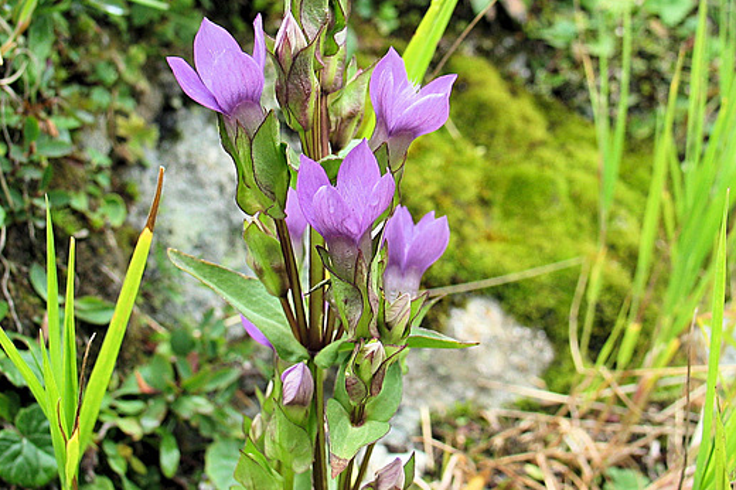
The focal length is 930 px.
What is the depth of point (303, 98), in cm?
18.0
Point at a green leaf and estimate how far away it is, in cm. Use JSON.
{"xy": [118, 325], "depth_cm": 18.8}
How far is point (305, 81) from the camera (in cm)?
17.9
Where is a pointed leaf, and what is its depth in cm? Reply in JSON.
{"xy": [245, 302], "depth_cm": 19.4}
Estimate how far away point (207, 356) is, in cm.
28.7
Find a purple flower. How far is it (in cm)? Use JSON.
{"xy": [346, 204], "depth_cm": 17.0}
